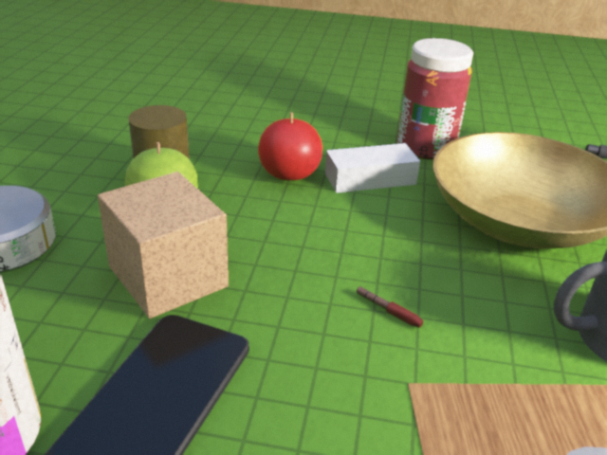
point (x=390, y=355) camera distance	45 centimeters
camera-nearest of the box at pixel (x=165, y=242) and the jar at pixel (x=433, y=96)	the box
the block at pixel (x=371, y=168) depth from viewpoint	63 centimeters
distance from camera to the plug at pixel (x=392, y=308)	48 centimeters
point (x=454, y=131) camera range	68 centimeters
camera range to point (x=586, y=450)	36 centimeters
point (x=230, y=376) camera range	42 centimeters
